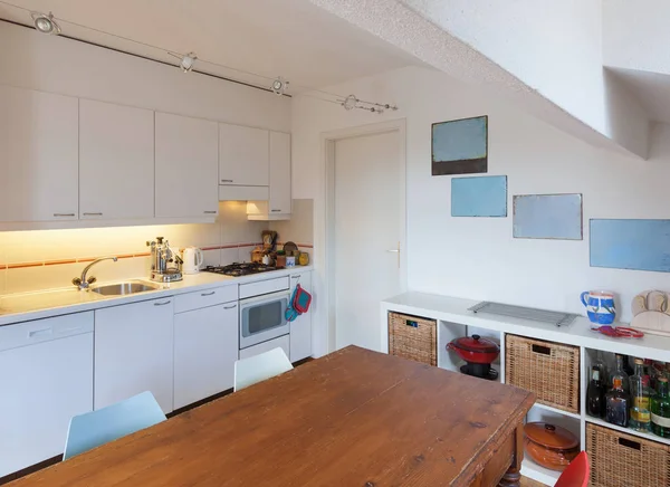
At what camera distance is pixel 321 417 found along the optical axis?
54.2 inches

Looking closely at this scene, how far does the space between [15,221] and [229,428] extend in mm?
1994

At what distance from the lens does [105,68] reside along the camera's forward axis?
2.80 meters

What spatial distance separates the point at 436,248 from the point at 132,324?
213 centimetres

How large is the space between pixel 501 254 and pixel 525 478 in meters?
1.31

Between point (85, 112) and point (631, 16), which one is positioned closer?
point (631, 16)

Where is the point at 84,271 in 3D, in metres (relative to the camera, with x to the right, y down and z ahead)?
(-1.72, 0.20, 2.88)

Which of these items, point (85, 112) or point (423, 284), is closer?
point (85, 112)

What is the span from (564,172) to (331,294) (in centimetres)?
218

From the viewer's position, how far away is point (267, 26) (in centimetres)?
242

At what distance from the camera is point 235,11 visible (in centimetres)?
223

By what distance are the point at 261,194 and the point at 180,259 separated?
35.4 inches

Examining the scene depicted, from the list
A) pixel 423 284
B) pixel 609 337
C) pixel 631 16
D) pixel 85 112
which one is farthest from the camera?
pixel 423 284

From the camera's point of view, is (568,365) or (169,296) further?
(169,296)

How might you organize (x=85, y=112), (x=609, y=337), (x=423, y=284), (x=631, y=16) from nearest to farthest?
1. (x=631, y=16)
2. (x=609, y=337)
3. (x=85, y=112)
4. (x=423, y=284)

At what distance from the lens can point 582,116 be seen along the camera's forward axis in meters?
1.35

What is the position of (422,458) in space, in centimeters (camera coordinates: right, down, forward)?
(24, 59, 115)

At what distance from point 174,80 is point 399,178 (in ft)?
6.16

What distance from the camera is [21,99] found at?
242cm

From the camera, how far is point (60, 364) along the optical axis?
237cm

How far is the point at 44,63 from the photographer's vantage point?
254 centimetres

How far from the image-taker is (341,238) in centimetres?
389

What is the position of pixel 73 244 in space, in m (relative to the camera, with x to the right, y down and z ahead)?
(-1.82, 0.00, 2.92)
